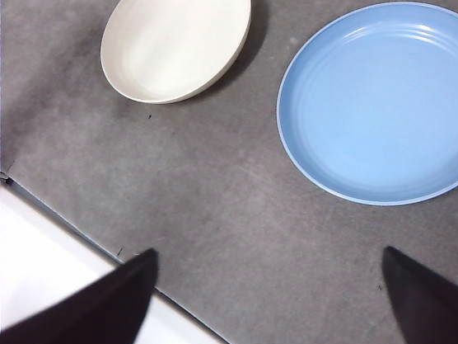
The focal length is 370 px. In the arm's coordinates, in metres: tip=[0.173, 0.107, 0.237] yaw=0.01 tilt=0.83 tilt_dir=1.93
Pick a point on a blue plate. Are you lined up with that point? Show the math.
Blue plate: pixel (395, 101)
Where the gripper would land if lowered vertically: (359, 299)
Gap right in the picture ≈ 0.050 m
Gap up in the picture ≈ 0.177 m
Picture right, in the arm's axes = (cos(yaw), sin(yaw)) = (cos(0.01), sin(0.01)) = (1.000, 0.010)
Picture up, in the arm's axes = (-sin(yaw), cos(yaw)) = (-0.010, 1.000)
Move = gap right * picture right + gap up * picture up = 0.050 * (1.000, 0.010) + 0.177 * (-0.010, 1.000) = (0.048, 0.177) m
New position = tip + move = (0.173, 0.107) + (0.048, 0.177) = (0.221, 0.284) m
Distance to move = sqrt(0.048^2 + 0.177^2) = 0.183 m
Lined up (within 0.02 m)? 0.183 >= 0.02, so no
